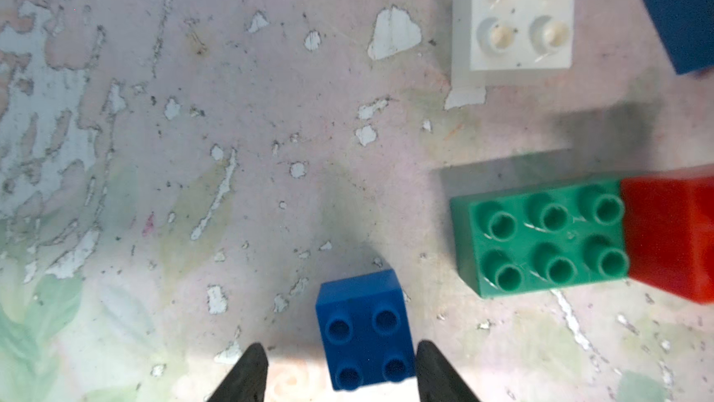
Operator: Can you estimate how wide the blue square brick actually is? Report lengths in meters. Roughly is fine. Answer in a sentence.
Robot: A grasp on the blue square brick requires a jaw opening of about 0.03 metres.
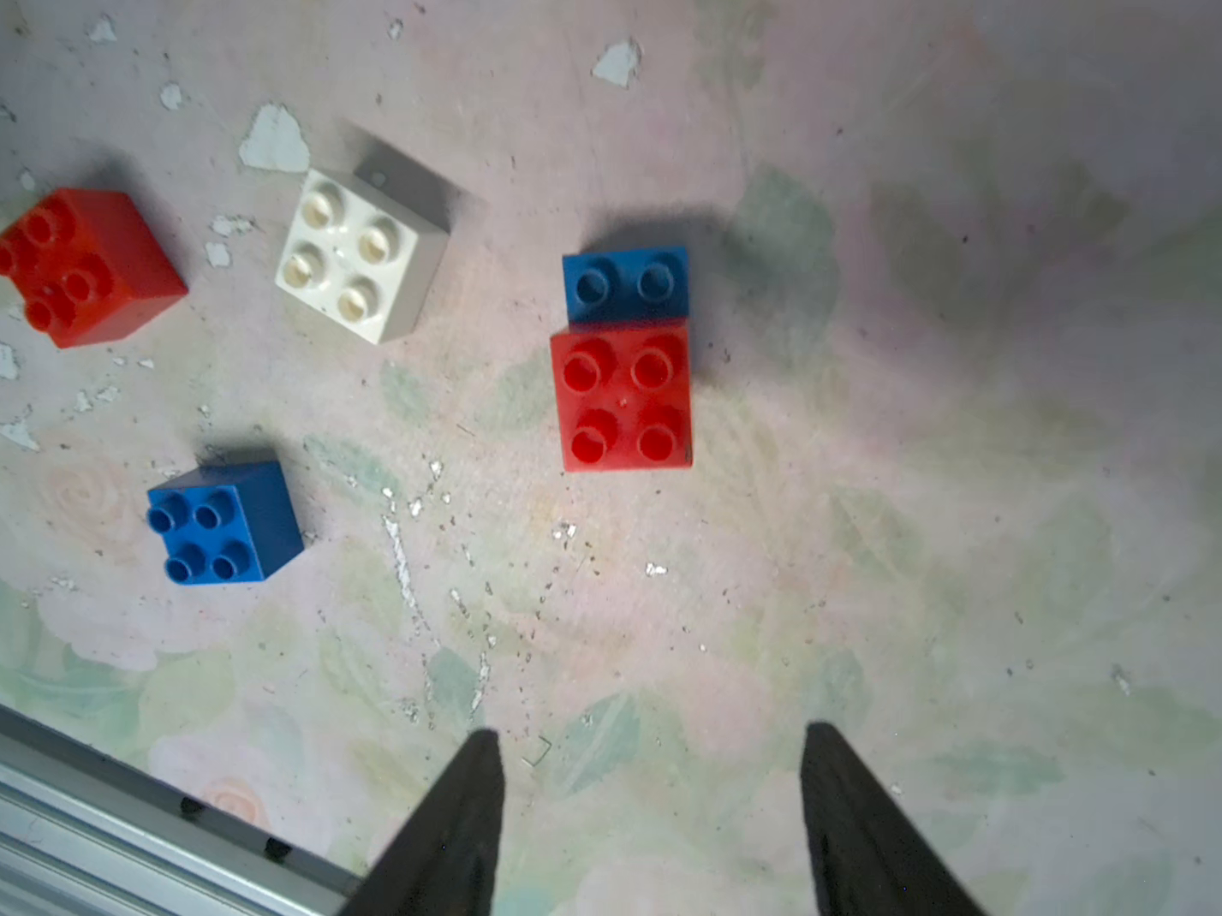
Operator: Can you estimate how wide the red brick at [625, 395] actually is? Report lengths in meters. Roughly is fine. Answer in a sentence.
Robot: A grasp on the red brick at [625, 395] requires a jaw opening of about 0.03 metres.
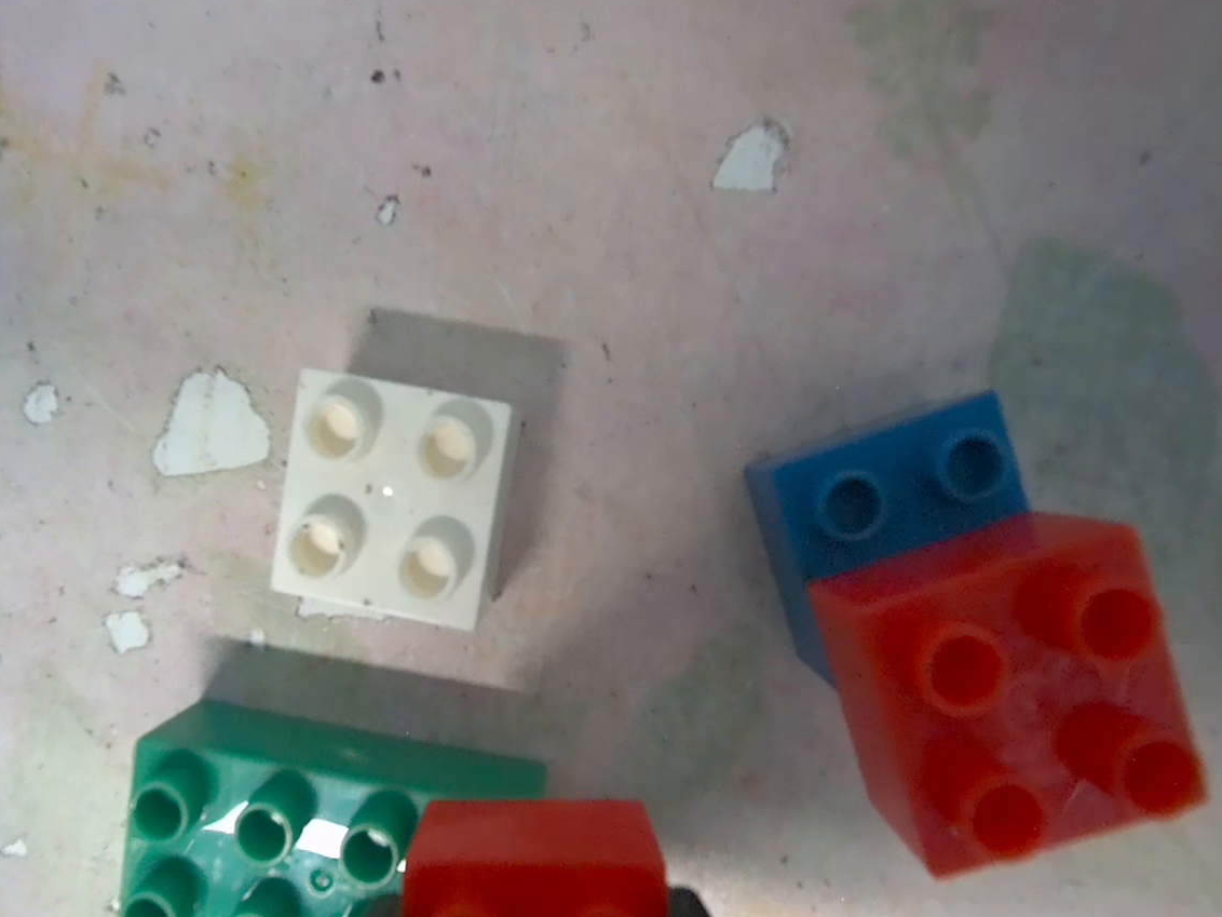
Operator: Can you estimate how wide the white brick at [393, 500] actually is? Report lengths in meters. Roughly is fine. Answer in a sentence.
Robot: A grasp on the white brick at [393, 500] requires a jaw opening of about 0.03 metres.
